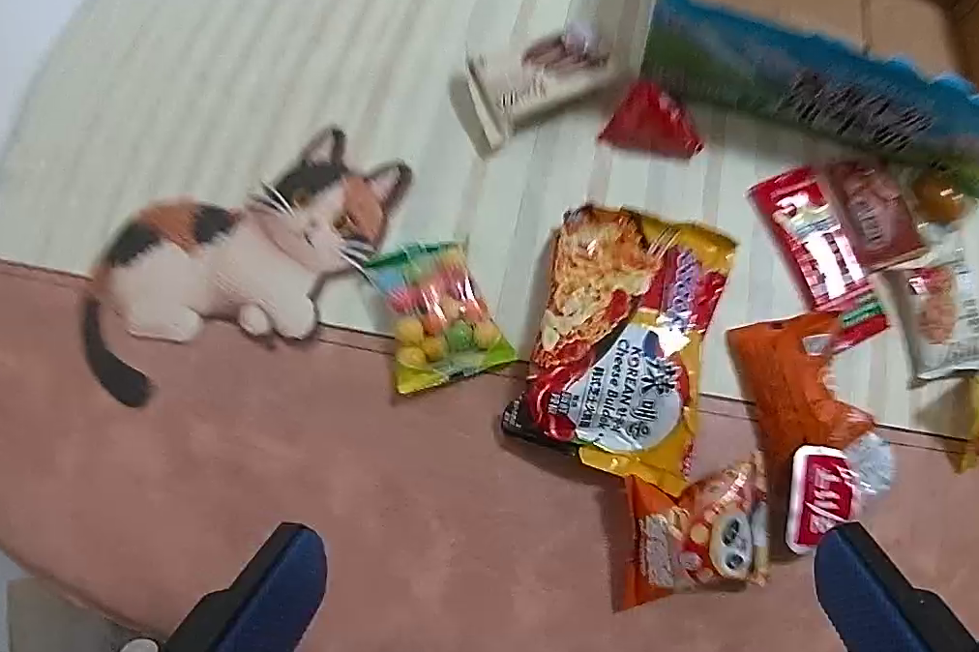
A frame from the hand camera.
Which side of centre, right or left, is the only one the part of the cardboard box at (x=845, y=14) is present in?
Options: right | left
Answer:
right
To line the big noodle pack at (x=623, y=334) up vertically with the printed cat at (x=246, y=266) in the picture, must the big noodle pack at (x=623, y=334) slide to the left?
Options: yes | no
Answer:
yes
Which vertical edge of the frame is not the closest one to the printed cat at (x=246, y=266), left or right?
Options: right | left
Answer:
right
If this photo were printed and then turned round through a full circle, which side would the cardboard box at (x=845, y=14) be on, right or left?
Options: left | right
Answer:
right
